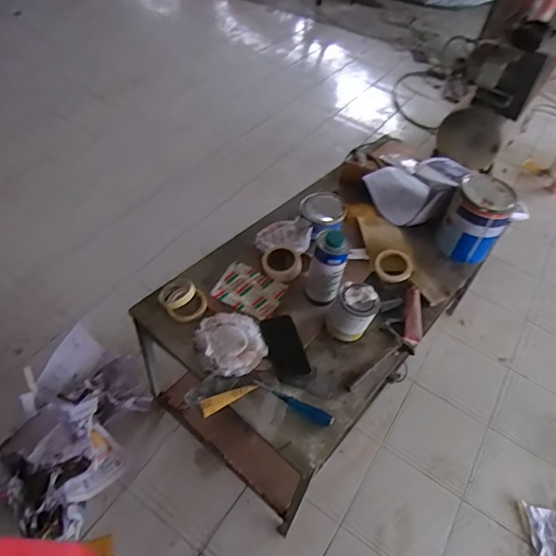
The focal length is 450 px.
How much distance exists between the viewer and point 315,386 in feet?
3.422

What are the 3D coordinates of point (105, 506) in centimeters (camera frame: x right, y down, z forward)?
(-51.4, 67.7, 137.7)

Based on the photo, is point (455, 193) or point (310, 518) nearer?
point (455, 193)

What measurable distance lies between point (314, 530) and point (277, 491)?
0.688 feet

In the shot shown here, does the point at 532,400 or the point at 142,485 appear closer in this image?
the point at 142,485

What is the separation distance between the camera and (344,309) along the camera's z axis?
1.053m

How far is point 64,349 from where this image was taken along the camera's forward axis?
5.167ft

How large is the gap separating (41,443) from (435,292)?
1145 millimetres

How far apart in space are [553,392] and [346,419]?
1.255 metres

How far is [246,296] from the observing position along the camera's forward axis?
118.5cm

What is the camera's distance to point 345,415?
100.8 cm

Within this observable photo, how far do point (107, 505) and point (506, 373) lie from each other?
5.001 feet

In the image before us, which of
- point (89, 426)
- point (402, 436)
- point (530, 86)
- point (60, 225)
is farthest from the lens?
point (530, 86)

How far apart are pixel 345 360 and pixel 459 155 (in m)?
1.722

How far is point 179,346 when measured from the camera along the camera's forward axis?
3.758ft

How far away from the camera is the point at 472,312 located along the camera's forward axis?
2.019 m

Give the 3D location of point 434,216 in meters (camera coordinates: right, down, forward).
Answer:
(0.482, -0.192, 1.384)

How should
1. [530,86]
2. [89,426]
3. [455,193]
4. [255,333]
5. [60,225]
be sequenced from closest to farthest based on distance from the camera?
[255,333], [455,193], [89,426], [60,225], [530,86]

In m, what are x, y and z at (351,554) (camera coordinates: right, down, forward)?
(0.219, 0.823, 1.374)

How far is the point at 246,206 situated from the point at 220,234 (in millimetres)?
218

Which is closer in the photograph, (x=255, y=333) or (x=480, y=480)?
(x=255, y=333)

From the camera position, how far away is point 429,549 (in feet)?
4.626

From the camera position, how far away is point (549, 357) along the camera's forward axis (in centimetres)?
190.7
